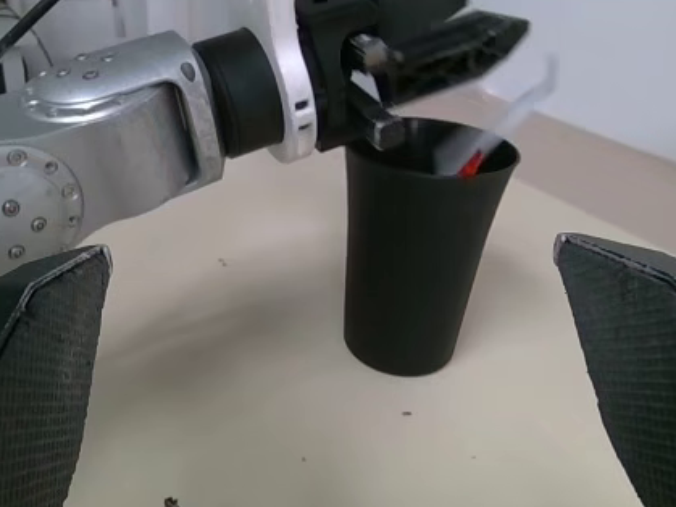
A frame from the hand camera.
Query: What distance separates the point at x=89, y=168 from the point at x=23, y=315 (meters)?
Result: 0.138m
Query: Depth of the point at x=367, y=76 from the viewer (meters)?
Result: 0.231m
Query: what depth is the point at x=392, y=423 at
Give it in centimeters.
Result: 29.4cm
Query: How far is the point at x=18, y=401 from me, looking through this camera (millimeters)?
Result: 66mm
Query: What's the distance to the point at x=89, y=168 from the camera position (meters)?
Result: 0.195m
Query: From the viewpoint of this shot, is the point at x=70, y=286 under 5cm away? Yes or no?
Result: No
